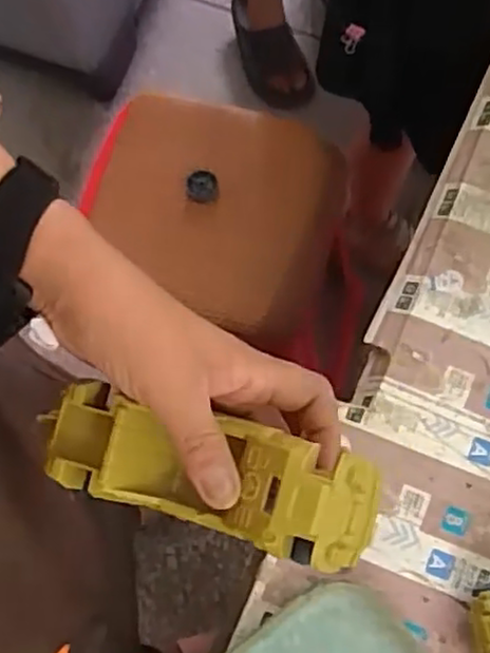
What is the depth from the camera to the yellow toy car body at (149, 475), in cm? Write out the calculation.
Edges: (44, 418), (374, 527)
True size across the view ≈ 16.8 cm
Apparent size = √((374 - 44)² + (527 - 418)²) = 348 px
Focal length ≈ 720 px
Distance from the camera = focal length × true size / apparent size = 720 × 16.8 / 348 = 34.8 cm
